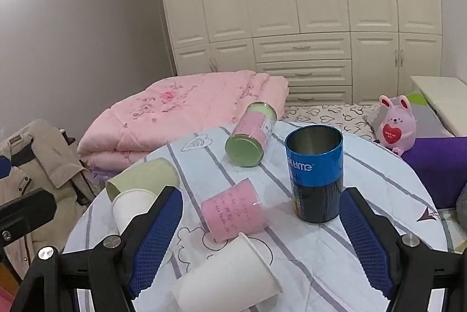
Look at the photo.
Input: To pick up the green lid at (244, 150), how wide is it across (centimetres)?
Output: about 6.5 centimetres
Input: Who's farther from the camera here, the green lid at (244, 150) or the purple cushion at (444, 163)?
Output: the purple cushion
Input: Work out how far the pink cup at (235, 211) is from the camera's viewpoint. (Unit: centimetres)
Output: about 27.6 centimetres
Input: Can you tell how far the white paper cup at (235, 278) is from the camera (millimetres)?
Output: about 185 millimetres
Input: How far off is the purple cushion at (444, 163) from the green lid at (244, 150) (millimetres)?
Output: about 552 millimetres
